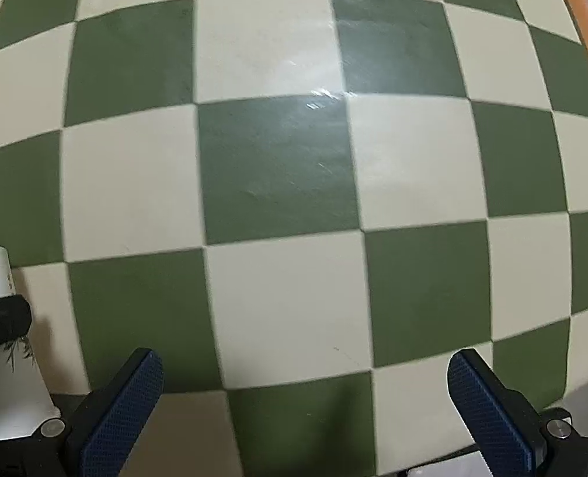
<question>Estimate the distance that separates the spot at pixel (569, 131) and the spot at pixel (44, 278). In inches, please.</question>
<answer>14.1 inches</answer>
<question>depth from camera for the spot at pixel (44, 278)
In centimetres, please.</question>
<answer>16.3 centimetres</answer>
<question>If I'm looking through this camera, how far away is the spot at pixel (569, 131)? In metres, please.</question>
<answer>0.200 metres</answer>
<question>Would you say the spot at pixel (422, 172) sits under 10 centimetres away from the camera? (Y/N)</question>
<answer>N</answer>
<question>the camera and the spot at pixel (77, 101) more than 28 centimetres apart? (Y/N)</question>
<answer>N</answer>
